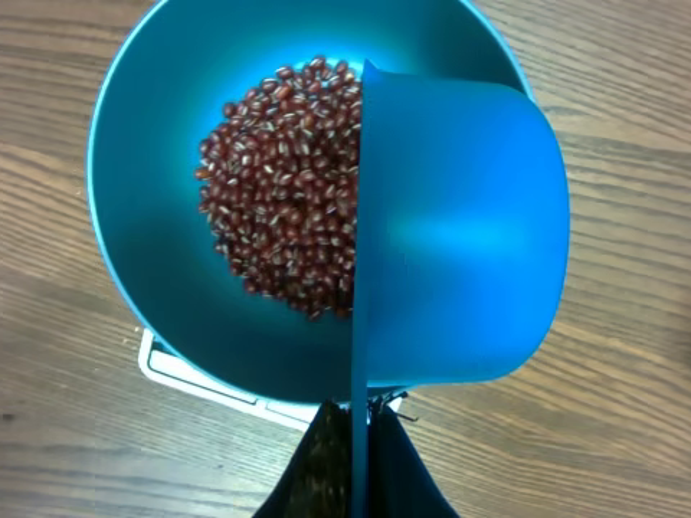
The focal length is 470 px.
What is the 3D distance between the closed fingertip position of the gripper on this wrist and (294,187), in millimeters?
137

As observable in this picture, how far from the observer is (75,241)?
28.1 centimetres

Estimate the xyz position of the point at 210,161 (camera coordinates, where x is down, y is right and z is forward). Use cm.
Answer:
(-4.5, -6.3, 22.1)

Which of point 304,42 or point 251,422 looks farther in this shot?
point 251,422

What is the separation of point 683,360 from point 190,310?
285 millimetres

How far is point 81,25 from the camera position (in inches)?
10.26

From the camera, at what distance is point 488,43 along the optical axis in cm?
15.7

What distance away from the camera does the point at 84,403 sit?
11.79 inches

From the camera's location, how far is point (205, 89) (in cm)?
20.8

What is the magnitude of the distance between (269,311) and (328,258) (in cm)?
4.1

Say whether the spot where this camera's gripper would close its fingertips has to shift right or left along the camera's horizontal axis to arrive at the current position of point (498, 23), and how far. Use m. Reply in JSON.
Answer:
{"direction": "right", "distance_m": 0.080}

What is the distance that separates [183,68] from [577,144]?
208 mm

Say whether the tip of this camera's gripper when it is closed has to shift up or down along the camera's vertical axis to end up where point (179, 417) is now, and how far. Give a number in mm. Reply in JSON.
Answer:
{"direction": "down", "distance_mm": 66}

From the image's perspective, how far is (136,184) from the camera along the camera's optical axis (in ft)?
0.63

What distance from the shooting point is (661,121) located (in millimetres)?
253

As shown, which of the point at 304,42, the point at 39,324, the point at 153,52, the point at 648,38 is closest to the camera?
the point at 153,52

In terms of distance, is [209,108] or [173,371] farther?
[173,371]

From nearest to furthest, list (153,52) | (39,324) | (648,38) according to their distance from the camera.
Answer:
(153,52)
(648,38)
(39,324)

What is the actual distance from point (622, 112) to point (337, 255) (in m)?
0.18

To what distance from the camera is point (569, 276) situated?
0.884 ft

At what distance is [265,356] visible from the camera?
0.673ft

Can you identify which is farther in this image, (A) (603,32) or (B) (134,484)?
(B) (134,484)

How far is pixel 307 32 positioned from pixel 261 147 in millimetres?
54

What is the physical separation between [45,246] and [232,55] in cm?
17.2

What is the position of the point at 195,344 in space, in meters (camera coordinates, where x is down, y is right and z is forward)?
(0.034, -0.060, 0.189)

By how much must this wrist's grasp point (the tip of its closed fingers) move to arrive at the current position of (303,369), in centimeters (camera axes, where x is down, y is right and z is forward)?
(1.3, -2.2, 10.7)

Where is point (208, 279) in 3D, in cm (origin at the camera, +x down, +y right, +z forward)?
(1.0, -6.4, 22.0)
